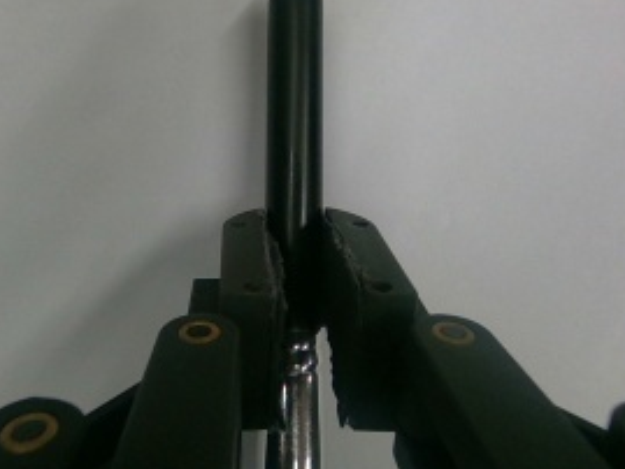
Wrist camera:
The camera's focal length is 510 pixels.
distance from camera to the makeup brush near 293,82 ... 8.8 cm
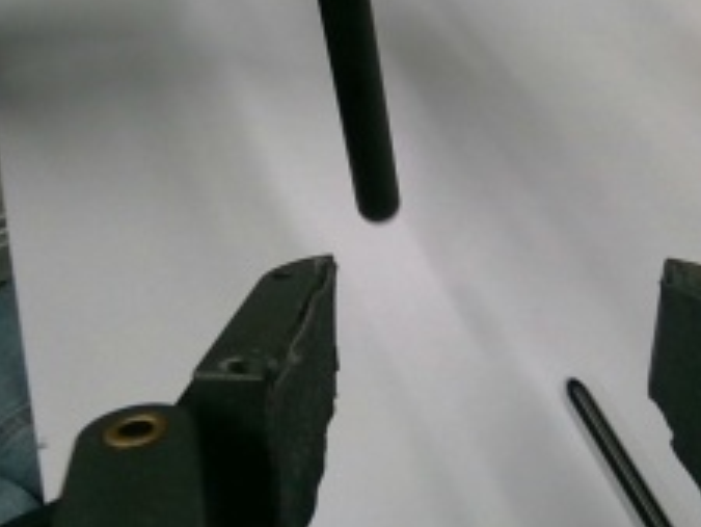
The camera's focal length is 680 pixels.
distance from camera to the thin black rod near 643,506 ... 16.5 cm
